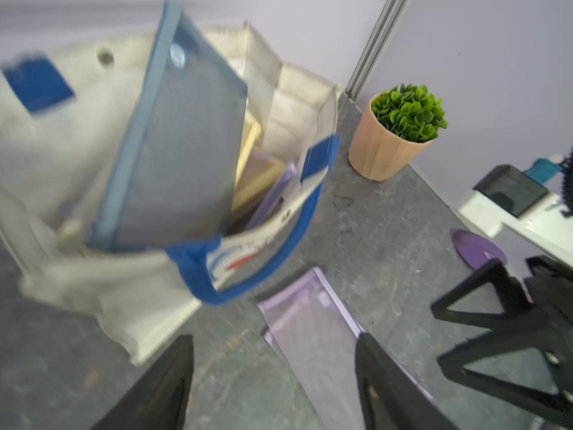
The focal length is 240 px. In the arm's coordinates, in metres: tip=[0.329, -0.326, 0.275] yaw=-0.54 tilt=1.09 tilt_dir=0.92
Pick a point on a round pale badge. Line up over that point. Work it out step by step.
Round pale badge: at (176, 55)
Where the gripper would land: (223, 378)
Error right in the image ~ -0.083 m
Error up in the image ~ 0.231 m
Image right, in the arm's axes = (cos(yaw), sin(yaw)) = (cos(-0.54), sin(-0.54)) = (0.858, -0.514)
Image up, in the arm's axes = (-sin(yaw), cos(yaw)) = (0.514, 0.858)
Move = error right * image right + error up * image up = -0.083 * (0.858, -0.514) + 0.231 * (0.514, 0.858) = (0.048, 0.241) m
Goal = tip + move = (0.329, -0.326) + (0.048, 0.241) = (0.377, -0.085) m
Length of the move = sqrt(0.048**2 + 0.241**2) = 0.246 m
Already lined up (within 0.02 m)? 0.246 >= 0.02, so no
